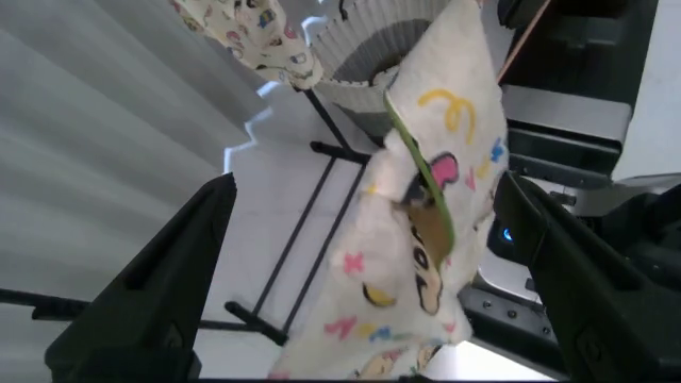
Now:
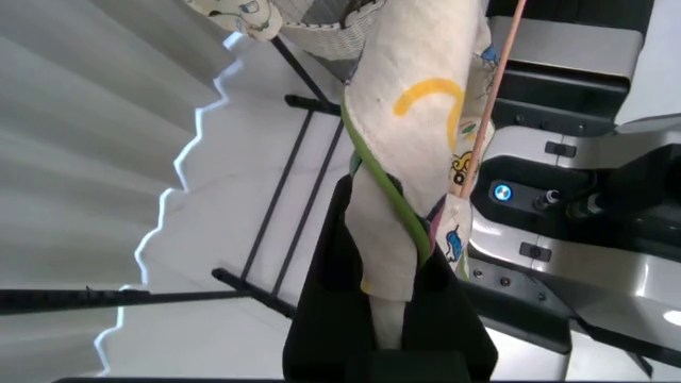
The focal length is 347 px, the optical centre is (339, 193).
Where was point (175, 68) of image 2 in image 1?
[213, 111]
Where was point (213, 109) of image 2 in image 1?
[242, 149]
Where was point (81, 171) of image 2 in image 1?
[116, 197]
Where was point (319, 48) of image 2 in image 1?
[348, 101]
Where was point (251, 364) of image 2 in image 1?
out of view
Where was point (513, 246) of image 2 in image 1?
[519, 281]
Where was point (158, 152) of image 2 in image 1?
[187, 186]
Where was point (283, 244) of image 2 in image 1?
[297, 283]
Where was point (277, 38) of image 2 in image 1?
[310, 90]
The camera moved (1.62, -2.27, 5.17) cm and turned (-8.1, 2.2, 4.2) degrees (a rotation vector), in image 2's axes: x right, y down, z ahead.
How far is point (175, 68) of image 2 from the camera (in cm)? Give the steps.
Match in image 1: (213, 111)
Lens distortion: small
Corrected for the turn = (213, 111) rotated by (8.1, -2.2, -4.2) degrees = (184, 66)
Parallax in x = 184 - 175 = 9 px, too small to triangulate
Depth ≈ 132.7 cm
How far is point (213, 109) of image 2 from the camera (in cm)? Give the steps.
Match in image 1: (242, 149)
Lens distortion: small
Corrected for the turn = (242, 149) rotated by (8.1, -2.2, -4.2) degrees = (220, 105)
Parallax in x = 220 - 213 = 7 px, too small to triangulate
Depth ≈ 152.6 cm
